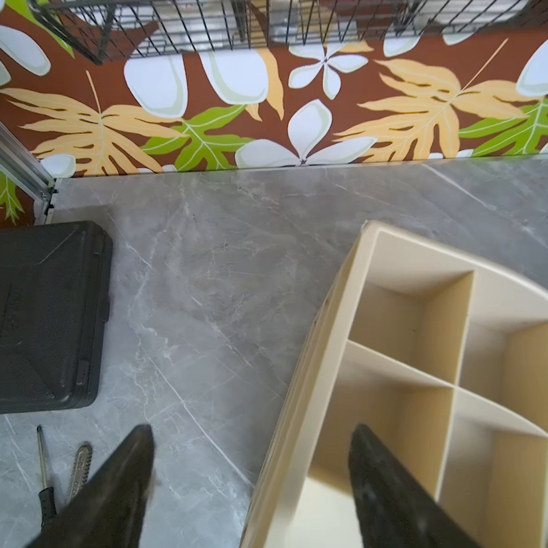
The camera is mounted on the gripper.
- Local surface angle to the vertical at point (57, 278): 89 degrees
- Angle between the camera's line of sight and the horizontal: 69 degrees
